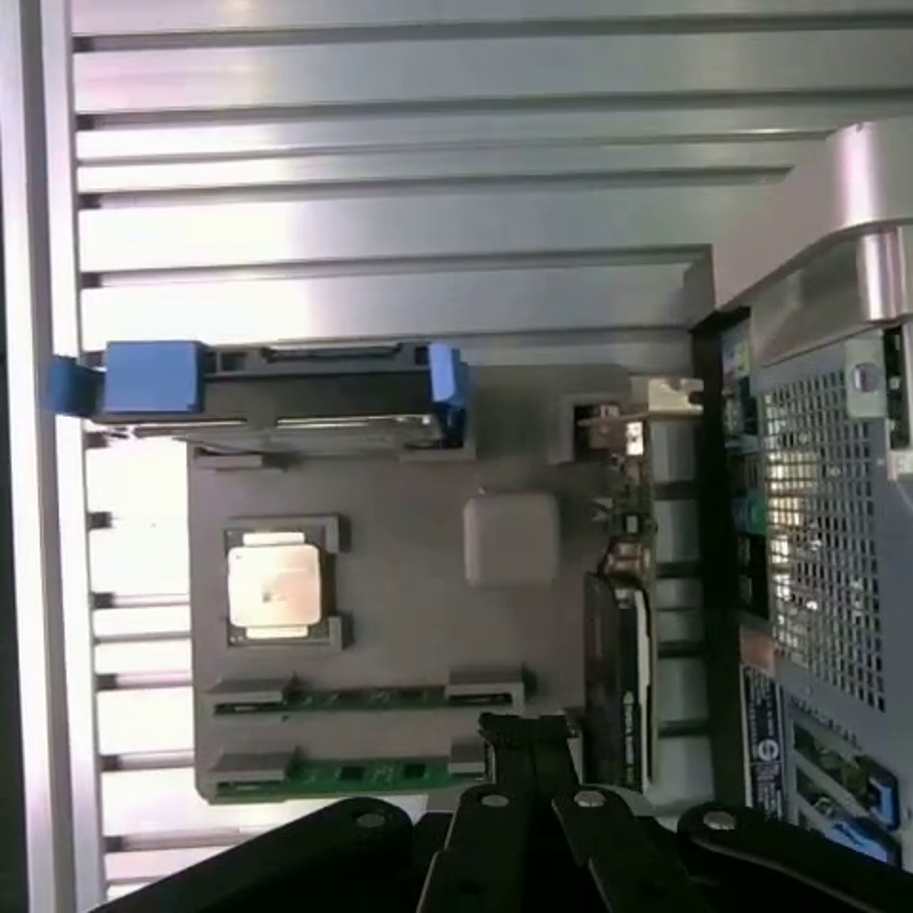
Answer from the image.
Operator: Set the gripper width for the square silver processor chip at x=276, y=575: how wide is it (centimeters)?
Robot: I'd estimate 4.3 cm.
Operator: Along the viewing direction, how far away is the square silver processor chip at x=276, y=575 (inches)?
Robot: Somewhere near 13.8 in.
